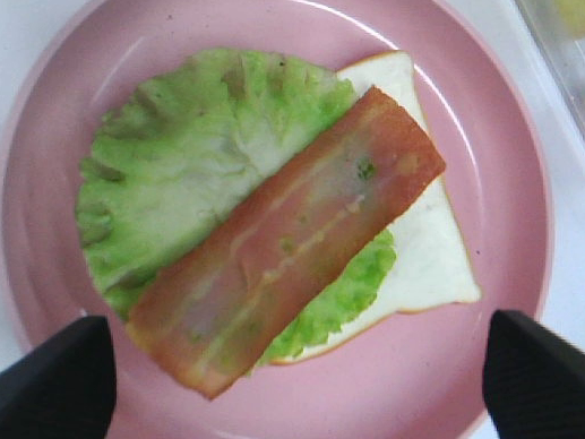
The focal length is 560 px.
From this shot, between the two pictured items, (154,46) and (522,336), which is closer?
(522,336)

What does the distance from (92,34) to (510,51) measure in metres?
0.190

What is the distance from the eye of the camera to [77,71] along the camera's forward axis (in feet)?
0.634

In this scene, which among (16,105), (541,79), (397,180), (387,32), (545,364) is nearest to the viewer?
(545,364)

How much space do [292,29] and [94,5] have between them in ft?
0.254

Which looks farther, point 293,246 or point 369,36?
point 369,36

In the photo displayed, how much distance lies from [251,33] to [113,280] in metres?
0.109

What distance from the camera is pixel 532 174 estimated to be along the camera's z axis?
9.13 inches

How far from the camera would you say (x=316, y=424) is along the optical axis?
0.231 metres

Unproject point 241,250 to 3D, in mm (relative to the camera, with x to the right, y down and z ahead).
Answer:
(-18, 11, 196)

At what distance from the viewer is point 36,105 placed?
185 mm

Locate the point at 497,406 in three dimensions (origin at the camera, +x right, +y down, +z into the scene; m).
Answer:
(0.042, 0.038, 0.116)

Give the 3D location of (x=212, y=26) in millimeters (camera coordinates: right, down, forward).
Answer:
(-31, -75, 216)

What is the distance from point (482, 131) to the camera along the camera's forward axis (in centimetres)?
24.0

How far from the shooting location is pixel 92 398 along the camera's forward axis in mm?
109

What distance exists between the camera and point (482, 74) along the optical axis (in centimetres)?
22.7

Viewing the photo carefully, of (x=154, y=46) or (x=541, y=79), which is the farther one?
(x=541, y=79)

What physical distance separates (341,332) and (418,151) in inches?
2.93

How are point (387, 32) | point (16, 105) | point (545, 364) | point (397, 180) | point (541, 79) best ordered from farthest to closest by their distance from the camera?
point (541, 79), point (387, 32), point (397, 180), point (16, 105), point (545, 364)

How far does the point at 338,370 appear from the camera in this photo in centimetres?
23.5

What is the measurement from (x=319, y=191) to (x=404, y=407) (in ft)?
0.335

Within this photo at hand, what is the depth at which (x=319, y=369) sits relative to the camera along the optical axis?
232 mm

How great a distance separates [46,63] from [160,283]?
80mm
